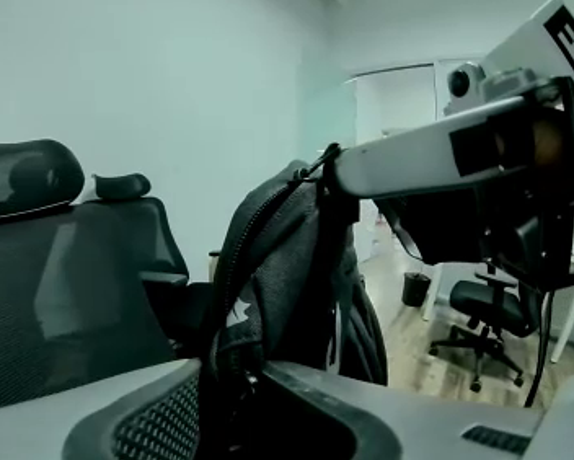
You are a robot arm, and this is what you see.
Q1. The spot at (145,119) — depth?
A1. Roughly 4.3 feet.

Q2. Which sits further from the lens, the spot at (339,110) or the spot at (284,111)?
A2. The spot at (339,110).

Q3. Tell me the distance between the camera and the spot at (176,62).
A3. The depth is 4.6 feet.

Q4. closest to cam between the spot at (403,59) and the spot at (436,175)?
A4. the spot at (436,175)

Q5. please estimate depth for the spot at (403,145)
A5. It's 0.3 feet away.

